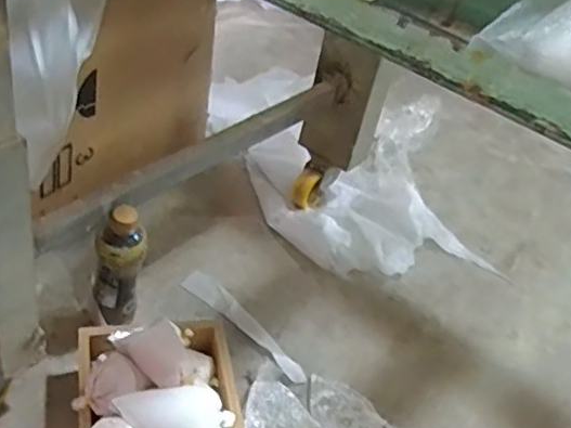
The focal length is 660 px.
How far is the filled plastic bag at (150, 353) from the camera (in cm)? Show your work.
Endpoints: (128, 333), (181, 383)
True size ≈ 8.8 cm
Apparent size = √((181 - 128)² + (383 - 333)²) = 73 px
Depth = focal length · true size / apparent size = 660 · 8.8 / 73 = 79.6 cm
